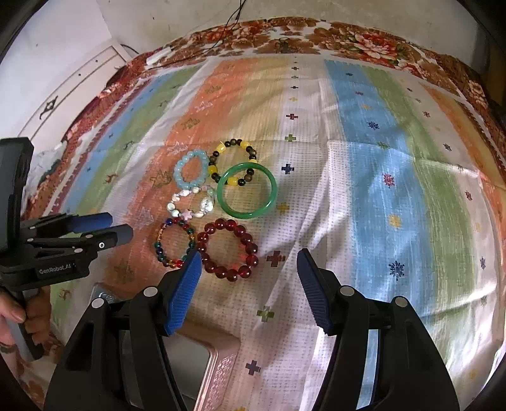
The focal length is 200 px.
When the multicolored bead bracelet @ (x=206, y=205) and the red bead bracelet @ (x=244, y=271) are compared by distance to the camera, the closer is the red bead bracelet.
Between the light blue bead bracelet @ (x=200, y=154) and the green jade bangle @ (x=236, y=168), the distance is 8 centimetres.
